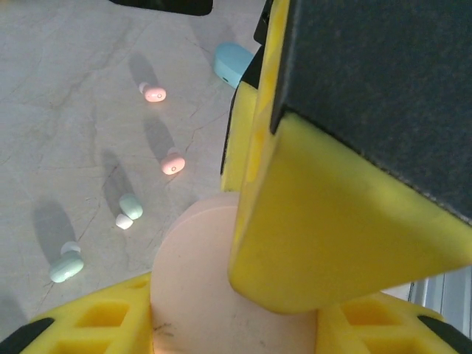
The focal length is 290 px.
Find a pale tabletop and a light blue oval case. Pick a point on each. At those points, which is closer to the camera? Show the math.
Pale tabletop: at (67, 88), depth ~ 27.2 cm
Light blue oval case: at (234, 62), depth ~ 30.9 cm
Compare the depths: 27.2 < 30.9
Closer to the camera: pale tabletop
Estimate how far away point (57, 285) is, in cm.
19.7
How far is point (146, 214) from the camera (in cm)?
23.4
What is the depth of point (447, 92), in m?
0.037
